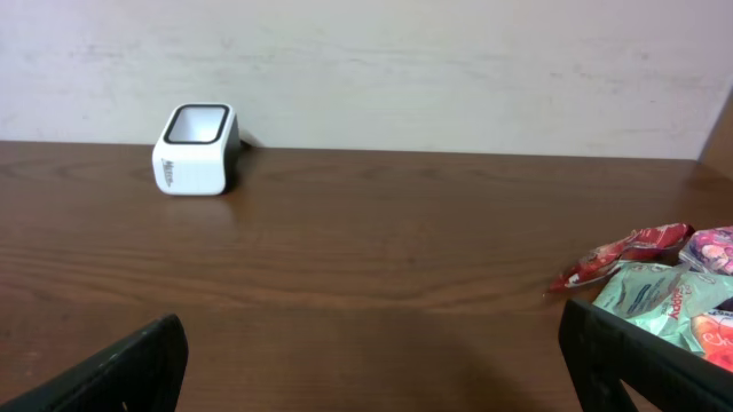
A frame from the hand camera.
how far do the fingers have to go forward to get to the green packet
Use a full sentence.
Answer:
Counting only the direction the gripper points, the green packet is ahead of the jaw tips by 166 mm.
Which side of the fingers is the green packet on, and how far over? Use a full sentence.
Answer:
Taken left-right from the claw, the green packet is located 232 mm right.
